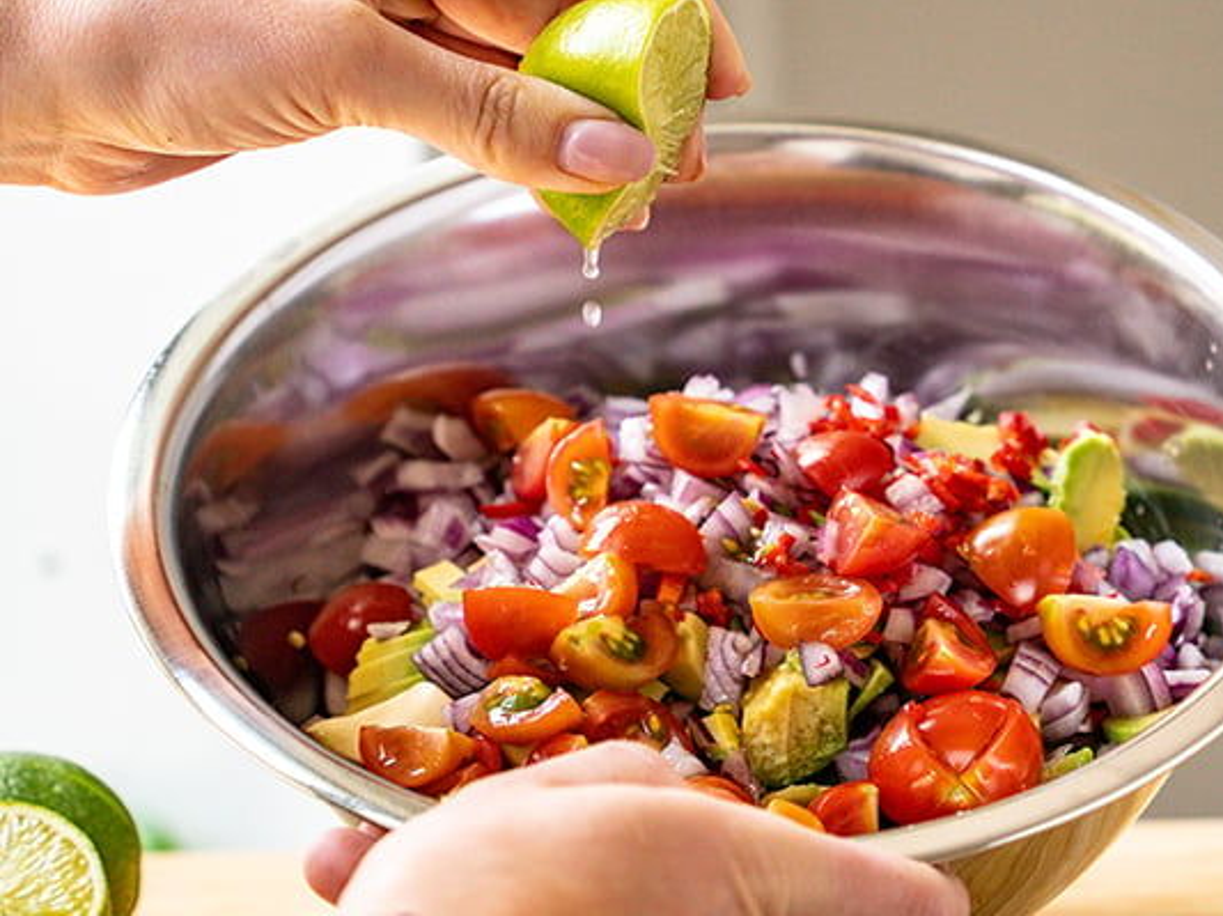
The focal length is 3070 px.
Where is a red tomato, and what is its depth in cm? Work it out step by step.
Position in the image: (953, 756)
Endpoints: (870, 779), (1038, 731)
Apparent size = √((1038 − 870)² + (779 − 731)²) = 175 px
True size ≈ 3.4 cm
Depth = focal length × true size / apparent size = 3070 × 3.4 / 175 = 59.6 cm
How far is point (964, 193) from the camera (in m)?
0.723
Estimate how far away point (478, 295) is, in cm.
73.4
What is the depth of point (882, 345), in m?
0.746
